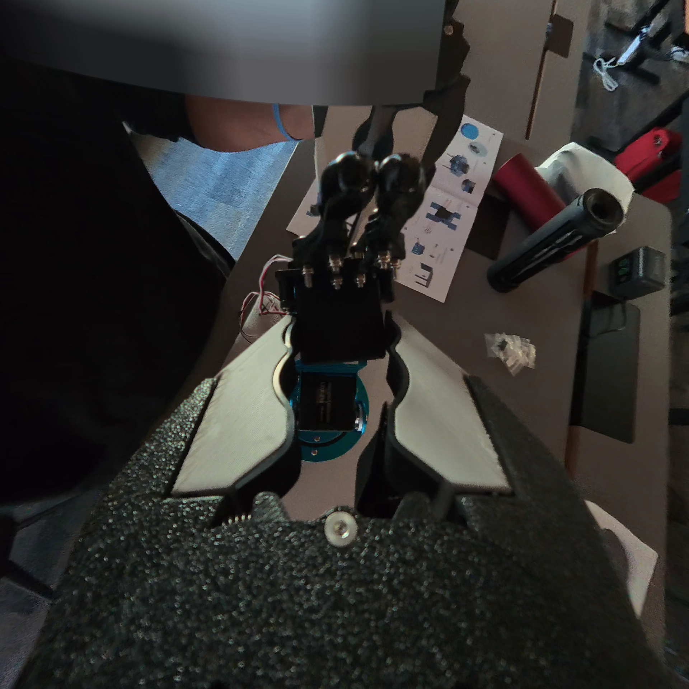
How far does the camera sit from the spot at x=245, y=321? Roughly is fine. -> 42 centimetres
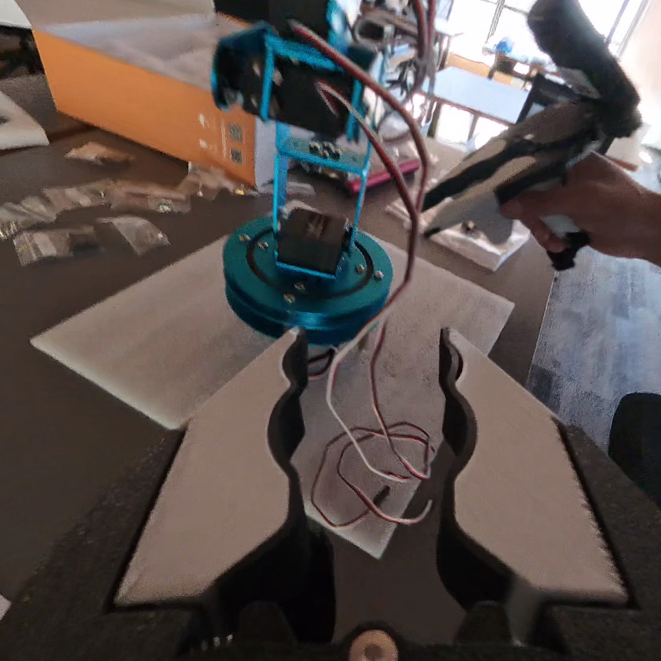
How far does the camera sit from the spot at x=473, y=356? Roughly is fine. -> 11 centimetres
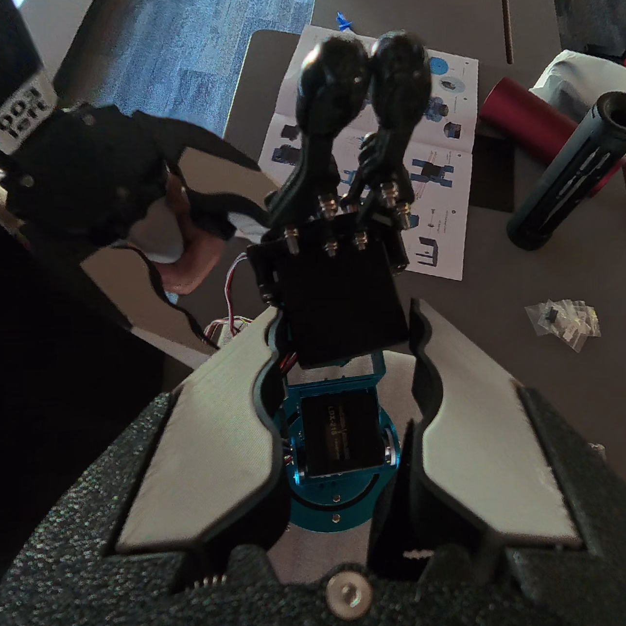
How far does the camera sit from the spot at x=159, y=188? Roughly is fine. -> 22 centimetres
